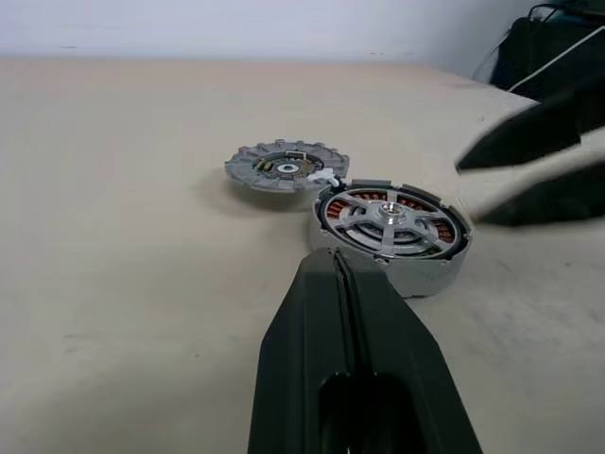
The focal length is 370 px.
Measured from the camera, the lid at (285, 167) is 28 centimeters away.
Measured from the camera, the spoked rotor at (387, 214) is 23 centimeters away.
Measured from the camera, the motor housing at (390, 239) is 20 centimeters away.
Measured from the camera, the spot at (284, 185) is 24 centimeters away.
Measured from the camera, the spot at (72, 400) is 14 centimeters away.
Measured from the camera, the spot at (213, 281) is 20 centimeters away.
